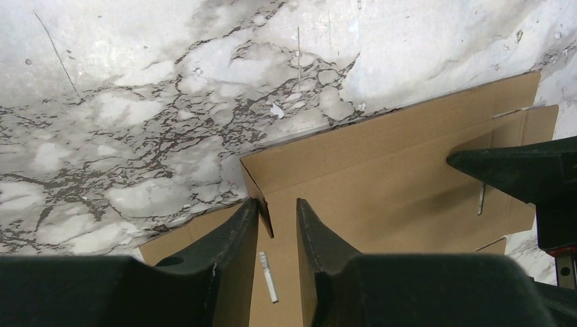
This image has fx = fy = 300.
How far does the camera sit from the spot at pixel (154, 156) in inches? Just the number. 6.0
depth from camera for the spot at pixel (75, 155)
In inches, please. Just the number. 5.5
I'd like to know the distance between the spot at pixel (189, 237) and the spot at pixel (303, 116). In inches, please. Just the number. 3.9
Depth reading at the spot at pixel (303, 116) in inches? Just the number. 6.8
